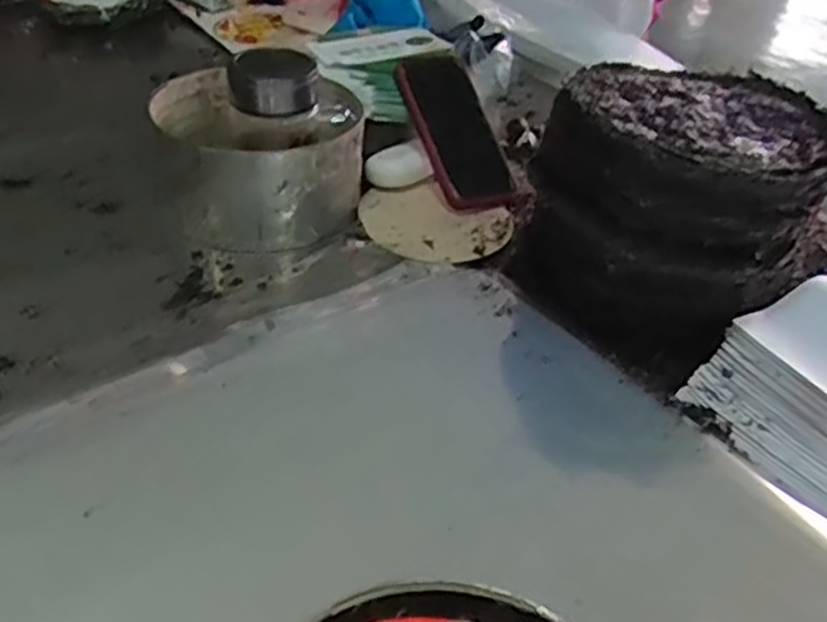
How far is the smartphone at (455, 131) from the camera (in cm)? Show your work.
Edges: (422, 54), (487, 209)
Physical size across the line of sight ≈ 16.3 cm
Size in pixels = √((487 − 422)² + (209 − 54)²) = 168 px
Focal length ≈ 810 px
Depth = focal length × physical size / size in pixels = 810 × 16.3 / 168 = 78.6 cm
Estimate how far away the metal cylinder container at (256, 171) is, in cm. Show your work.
Edges: (148, 113), (364, 113)
Physical size across the line of sight ≈ 19.9 cm
Size in pixels = 364 − 148 = 216 px
Depth = focal length × physical size / size in pixels = 810 × 19.9 / 216 = 74.6 cm
